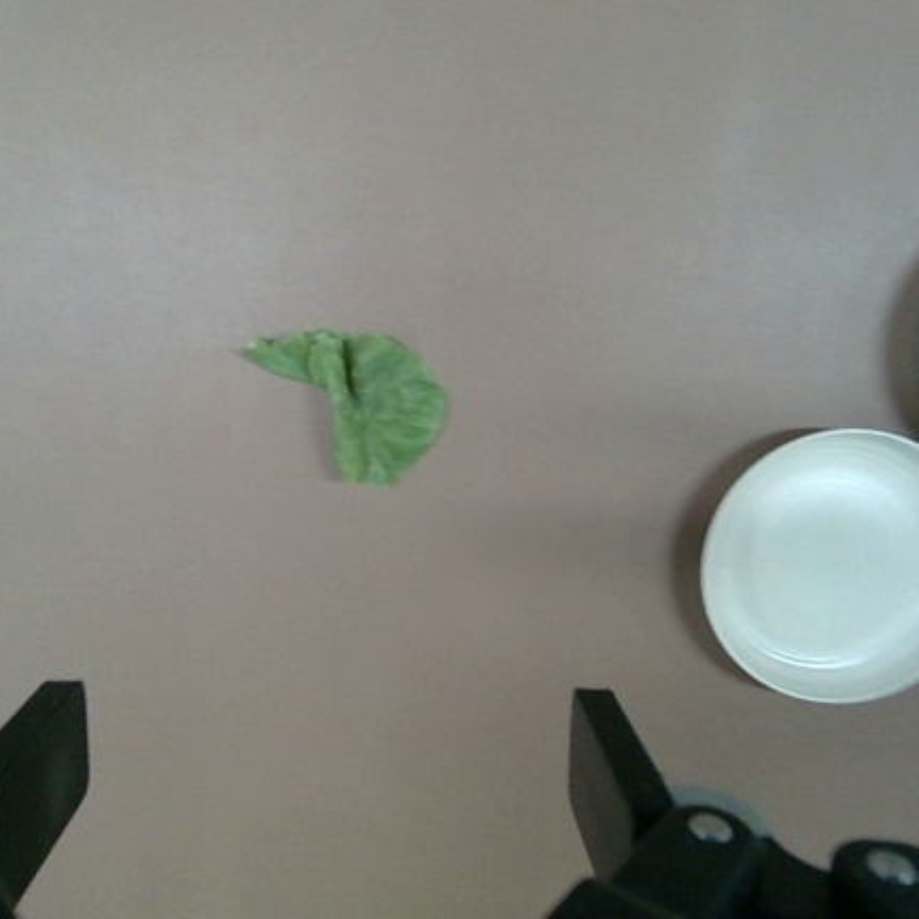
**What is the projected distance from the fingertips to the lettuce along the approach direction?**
Approx. 42.5 cm.

